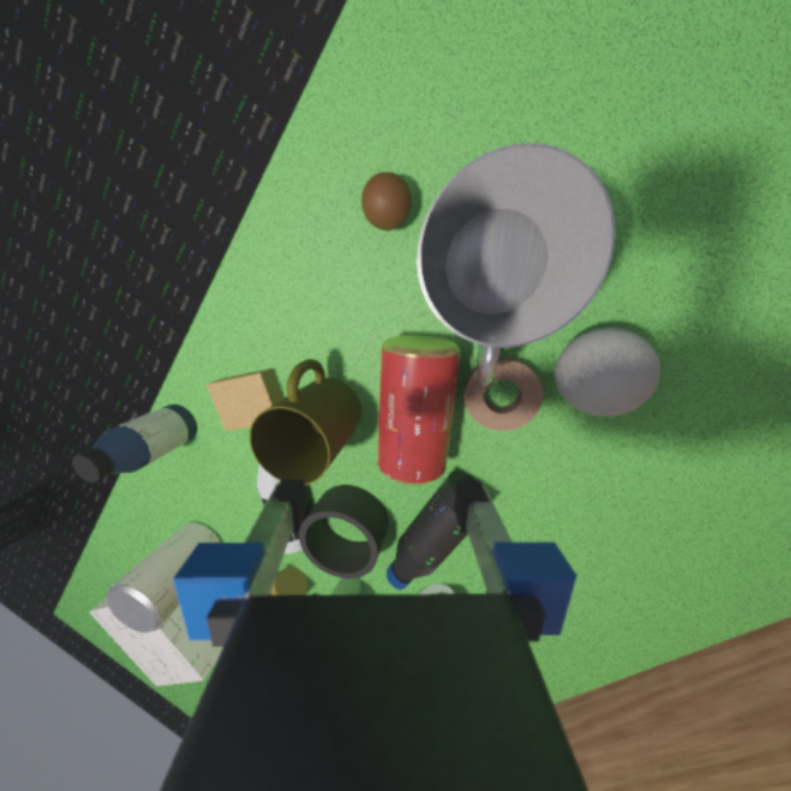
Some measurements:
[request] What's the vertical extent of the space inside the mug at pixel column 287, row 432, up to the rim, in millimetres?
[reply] about 85 mm
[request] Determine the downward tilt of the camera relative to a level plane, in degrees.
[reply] about 66 deg
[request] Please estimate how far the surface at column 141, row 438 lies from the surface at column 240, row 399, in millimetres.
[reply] about 108 mm
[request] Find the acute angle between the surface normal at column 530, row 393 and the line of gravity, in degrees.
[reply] about 0 deg
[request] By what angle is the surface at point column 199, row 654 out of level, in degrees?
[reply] about 90 deg
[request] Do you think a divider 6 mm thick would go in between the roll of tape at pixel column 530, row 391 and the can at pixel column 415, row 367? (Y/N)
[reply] Y
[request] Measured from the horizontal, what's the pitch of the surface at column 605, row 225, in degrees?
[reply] about 89 deg
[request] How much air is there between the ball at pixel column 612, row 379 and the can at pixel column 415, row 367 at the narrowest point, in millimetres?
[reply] about 76 mm
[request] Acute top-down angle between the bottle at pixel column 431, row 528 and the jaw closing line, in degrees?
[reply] about 63 deg
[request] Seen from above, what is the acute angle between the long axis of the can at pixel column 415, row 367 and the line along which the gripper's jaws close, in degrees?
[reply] about 89 deg
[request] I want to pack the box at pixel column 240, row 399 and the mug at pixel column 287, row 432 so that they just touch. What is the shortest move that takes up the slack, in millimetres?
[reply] about 17 mm
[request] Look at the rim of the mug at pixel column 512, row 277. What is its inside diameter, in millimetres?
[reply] about 88 mm
